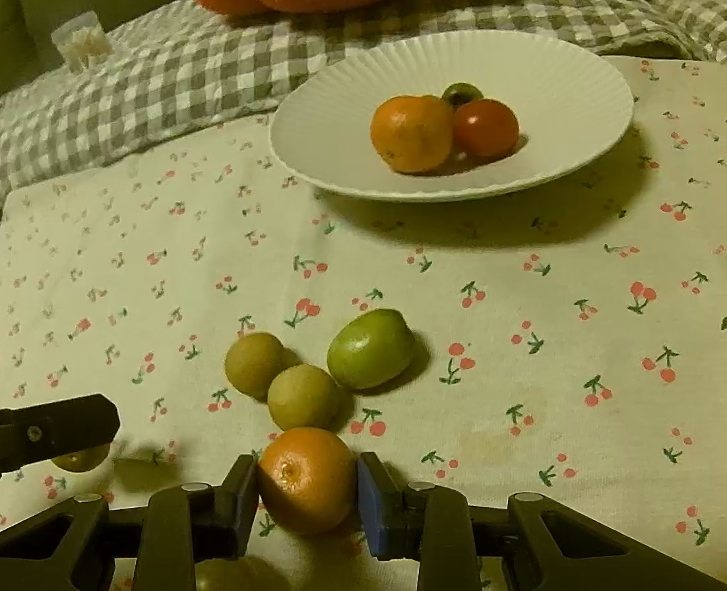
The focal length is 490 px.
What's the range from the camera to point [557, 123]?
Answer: Looks like 26.0 cm.
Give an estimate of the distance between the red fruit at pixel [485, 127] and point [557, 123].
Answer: 5.0 cm
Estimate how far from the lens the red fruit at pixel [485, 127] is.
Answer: Depth: 25.0 cm.
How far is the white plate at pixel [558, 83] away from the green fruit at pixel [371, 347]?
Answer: approx 21.9 cm
